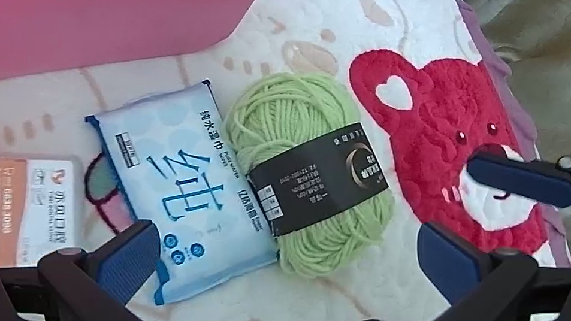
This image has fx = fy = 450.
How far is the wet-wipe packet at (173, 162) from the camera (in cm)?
27.0
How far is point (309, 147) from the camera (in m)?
0.240
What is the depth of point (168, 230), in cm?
23.3
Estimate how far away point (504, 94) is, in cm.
43.7
